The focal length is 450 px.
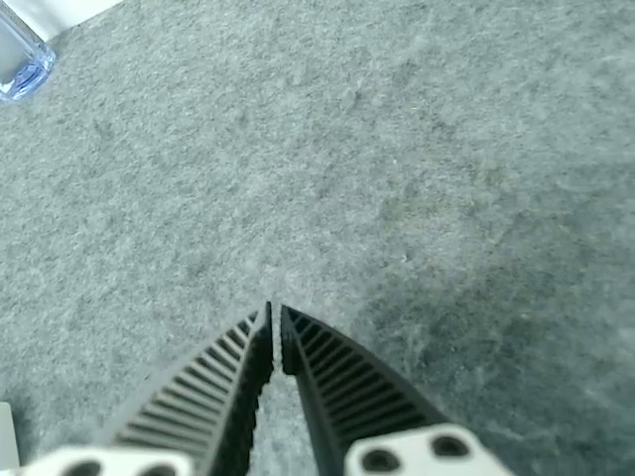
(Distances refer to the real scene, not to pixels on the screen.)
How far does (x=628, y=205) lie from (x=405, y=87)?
11.5 centimetres

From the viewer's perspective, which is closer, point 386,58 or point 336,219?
point 336,219

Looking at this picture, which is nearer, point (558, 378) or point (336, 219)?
point (558, 378)

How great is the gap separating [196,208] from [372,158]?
0.320 ft

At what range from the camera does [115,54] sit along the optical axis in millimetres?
345

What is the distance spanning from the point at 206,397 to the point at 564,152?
170mm

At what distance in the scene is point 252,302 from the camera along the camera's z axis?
8.00 inches

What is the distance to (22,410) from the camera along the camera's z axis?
22.1 centimetres

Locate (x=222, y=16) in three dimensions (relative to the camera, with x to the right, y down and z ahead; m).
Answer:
(-0.066, -0.158, 0.319)

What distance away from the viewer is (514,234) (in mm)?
176

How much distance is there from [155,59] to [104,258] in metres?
0.158

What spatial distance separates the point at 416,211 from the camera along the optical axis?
196mm

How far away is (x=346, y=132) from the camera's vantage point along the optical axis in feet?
0.753

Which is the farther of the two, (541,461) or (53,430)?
(53,430)

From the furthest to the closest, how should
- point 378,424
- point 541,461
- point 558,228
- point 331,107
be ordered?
point 331,107 > point 558,228 > point 541,461 > point 378,424

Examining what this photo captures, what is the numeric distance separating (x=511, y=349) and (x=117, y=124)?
0.274 m

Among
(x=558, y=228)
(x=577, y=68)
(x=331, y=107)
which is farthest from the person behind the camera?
(x=331, y=107)

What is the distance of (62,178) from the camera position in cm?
29.6

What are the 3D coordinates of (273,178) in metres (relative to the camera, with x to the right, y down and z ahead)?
(-0.022, -0.031, 0.232)

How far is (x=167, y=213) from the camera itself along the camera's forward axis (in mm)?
247

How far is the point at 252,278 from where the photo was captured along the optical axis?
0.686 ft

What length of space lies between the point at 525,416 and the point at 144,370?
160mm

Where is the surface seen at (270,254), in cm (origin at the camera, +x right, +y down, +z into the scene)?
(-2.2, 0.7, 21.2)
